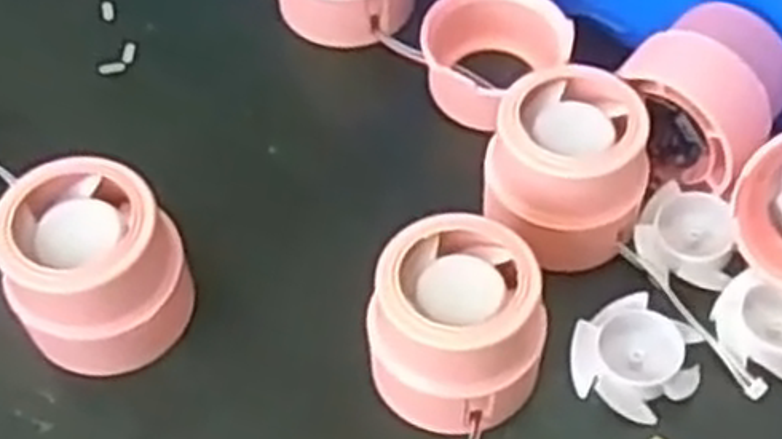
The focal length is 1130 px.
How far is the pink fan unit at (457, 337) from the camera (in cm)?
34.6
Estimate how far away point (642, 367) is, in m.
0.357
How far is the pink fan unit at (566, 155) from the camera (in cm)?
37.7
